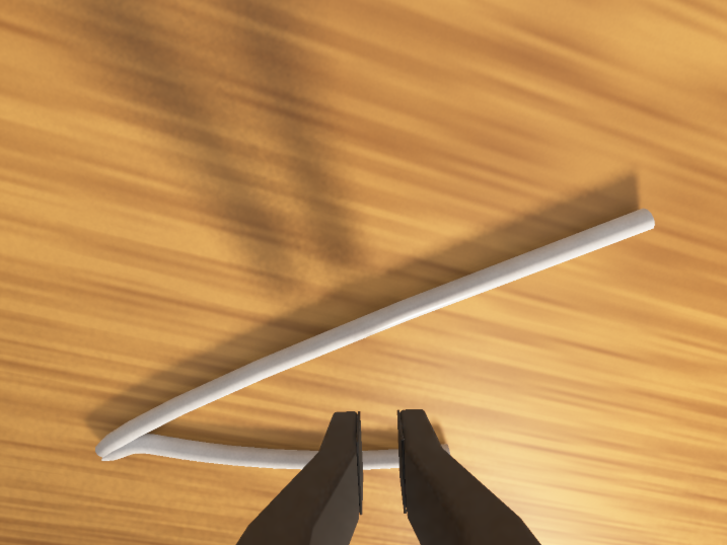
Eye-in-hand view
[request] I'm trying to figure out if the spot at column 660, row 523 or the spot at column 24, row 282 is closer to the camera. Which? Answer in JSON.
[reply] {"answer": "spot at column 24, row 282"}
[request] Is the spot at column 597, row 405 farther from the camera than the spot at column 196, row 321? Answer in JSON.
[reply] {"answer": true}
[request] Camera distance of the spot at column 692, row 417? In cm, please. Roughly is fine. Answer in JSON.
[reply] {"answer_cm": 16}
[request] How far apart are the spot at column 205, row 459 and the spot at column 660, row 523 in real space, point to point? In cm, please. Roughly is fine. Answer in JSON.
[reply] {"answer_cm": 20}
[request] Give me the depth of the spot at column 205, row 459. In cm, please. Roughly is fine. Answer in JSON.
[reply] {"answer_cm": 14}
[request] how far apart the spot at column 196, row 321 and the spot at column 24, row 282
In cm, please. Roughly is fine. Answer in JSON.
[reply] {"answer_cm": 5}
